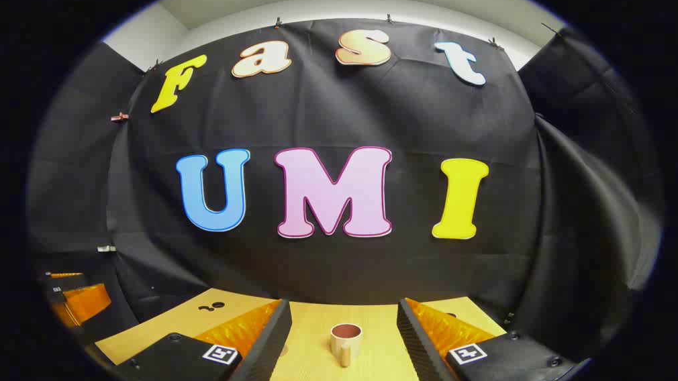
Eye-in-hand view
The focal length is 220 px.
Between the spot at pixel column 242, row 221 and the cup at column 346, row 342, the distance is 532 millimetres.
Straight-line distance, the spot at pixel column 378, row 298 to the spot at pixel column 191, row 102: 1121 millimetres.
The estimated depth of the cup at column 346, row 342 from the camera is 376 millimetres.
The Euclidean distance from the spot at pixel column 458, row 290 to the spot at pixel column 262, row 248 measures 756 millimetres.
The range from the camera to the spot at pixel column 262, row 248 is 686 millimetres.
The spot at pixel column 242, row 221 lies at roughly 676 millimetres from the camera.
